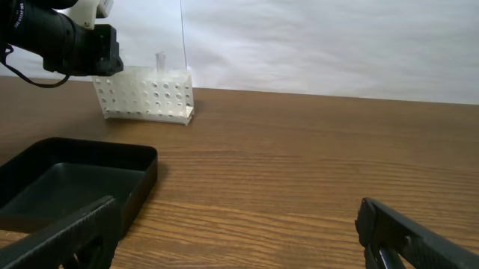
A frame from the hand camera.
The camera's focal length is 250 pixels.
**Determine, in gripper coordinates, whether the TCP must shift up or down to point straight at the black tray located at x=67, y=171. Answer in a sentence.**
To aim directly at the black tray located at x=67, y=171, the end effector must shift, in its own frame, down.

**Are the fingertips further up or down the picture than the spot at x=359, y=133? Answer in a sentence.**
The fingertips are further down in the picture.

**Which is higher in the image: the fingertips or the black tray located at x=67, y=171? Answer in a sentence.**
The black tray located at x=67, y=171 is higher in the image.

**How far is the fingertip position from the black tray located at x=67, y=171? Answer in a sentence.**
From the fingertips, the distance to the black tray located at x=67, y=171 comes to 0.360 metres.

